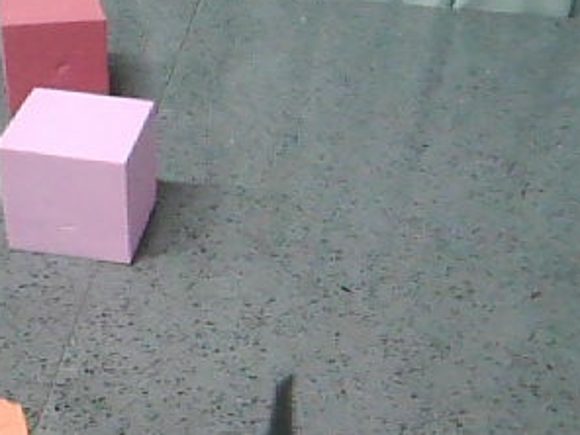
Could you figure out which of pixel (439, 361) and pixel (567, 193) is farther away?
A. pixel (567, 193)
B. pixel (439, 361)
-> A
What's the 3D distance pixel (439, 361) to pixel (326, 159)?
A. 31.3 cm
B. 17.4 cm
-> B
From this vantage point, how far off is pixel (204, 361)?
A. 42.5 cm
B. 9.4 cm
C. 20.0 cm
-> A
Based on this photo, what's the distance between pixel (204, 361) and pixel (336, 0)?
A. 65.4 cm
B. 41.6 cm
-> B
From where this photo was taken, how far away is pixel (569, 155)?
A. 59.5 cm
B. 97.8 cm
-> A
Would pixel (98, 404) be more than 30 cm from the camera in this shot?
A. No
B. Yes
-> B
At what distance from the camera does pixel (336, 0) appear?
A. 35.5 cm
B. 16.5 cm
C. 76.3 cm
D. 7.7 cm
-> C
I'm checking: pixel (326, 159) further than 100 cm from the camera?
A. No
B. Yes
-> A
